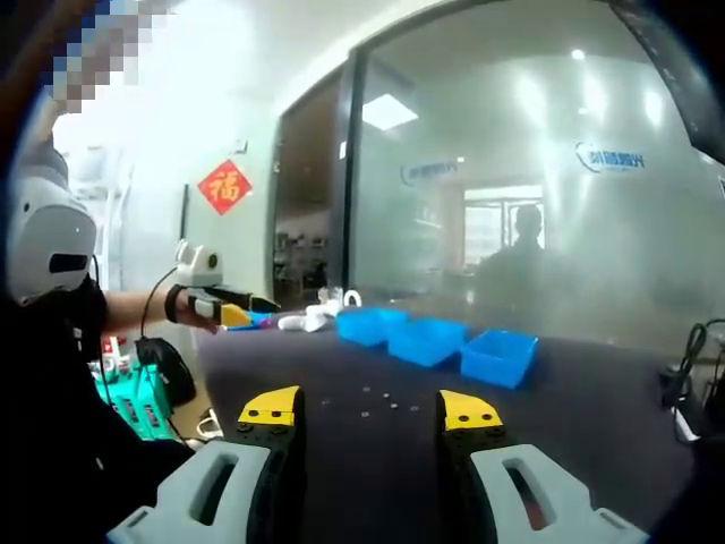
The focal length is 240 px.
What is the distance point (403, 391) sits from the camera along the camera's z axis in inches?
13.26

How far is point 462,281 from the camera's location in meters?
0.729

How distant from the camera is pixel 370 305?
1019 mm

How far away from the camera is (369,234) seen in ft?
3.267

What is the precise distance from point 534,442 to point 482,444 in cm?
23.1

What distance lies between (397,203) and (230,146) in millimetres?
1496

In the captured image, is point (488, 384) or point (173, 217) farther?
point (173, 217)

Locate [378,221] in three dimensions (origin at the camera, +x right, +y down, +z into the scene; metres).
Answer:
(0.015, -0.237, 0.957)

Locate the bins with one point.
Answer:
(436, 338)

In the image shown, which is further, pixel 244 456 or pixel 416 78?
pixel 416 78

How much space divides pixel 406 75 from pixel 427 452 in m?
1.245

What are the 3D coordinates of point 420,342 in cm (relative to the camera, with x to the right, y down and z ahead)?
(8.4, 11.5, 42.7)

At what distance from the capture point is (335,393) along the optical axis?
32.6 cm

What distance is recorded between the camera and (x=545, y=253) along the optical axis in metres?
0.542

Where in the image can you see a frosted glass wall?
(532, 170)

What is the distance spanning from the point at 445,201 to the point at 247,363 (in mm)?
729

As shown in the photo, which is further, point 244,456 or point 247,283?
point 247,283

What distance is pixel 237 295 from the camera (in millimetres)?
339

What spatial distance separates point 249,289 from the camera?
1669mm
